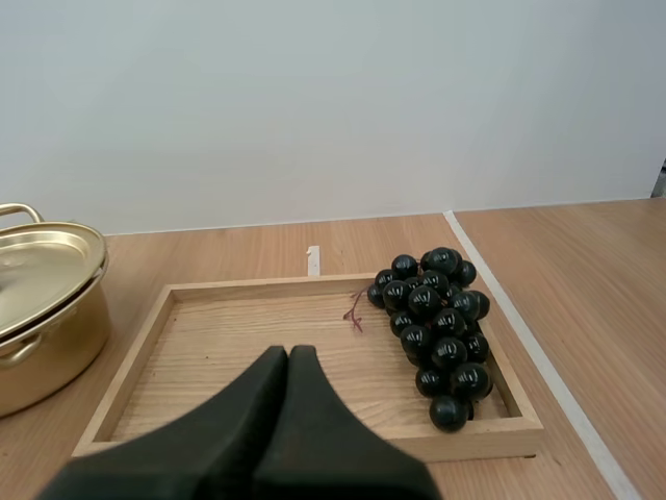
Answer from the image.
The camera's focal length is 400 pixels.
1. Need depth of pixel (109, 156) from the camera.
442 mm
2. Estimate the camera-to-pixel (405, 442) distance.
223 mm
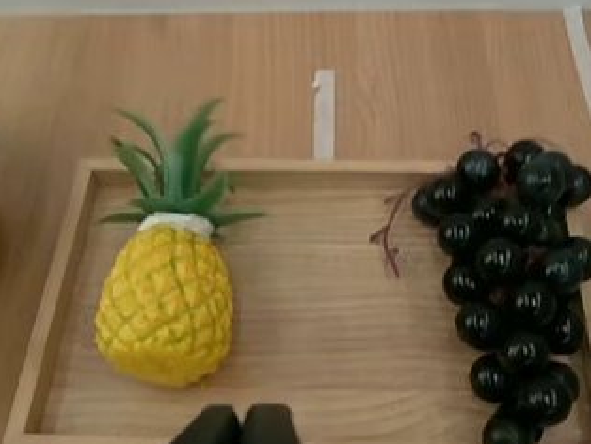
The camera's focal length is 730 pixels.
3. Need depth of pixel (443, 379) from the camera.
330 mm
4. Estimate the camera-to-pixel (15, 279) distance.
386 mm
